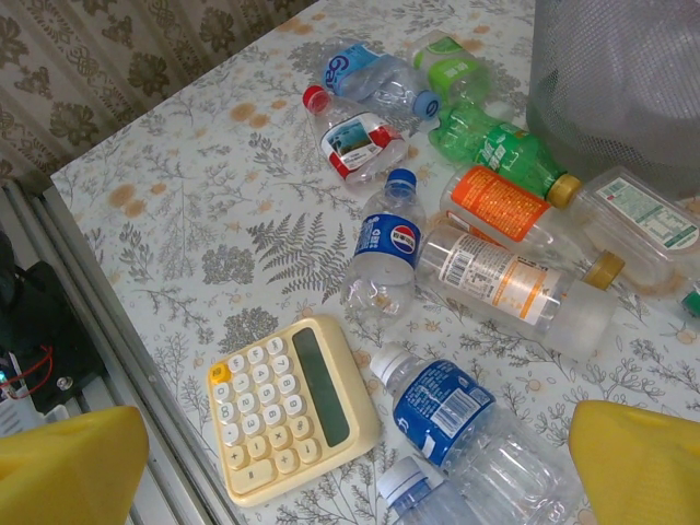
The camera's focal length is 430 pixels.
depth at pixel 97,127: 68.9 centimeters
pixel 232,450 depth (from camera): 33.6 centimeters
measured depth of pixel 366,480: 32.8 centimeters
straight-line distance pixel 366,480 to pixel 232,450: 10.8 centimeters
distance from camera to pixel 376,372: 33.2 centimeters
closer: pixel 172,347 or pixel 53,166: Pixel 172,347
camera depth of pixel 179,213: 52.9 centimeters
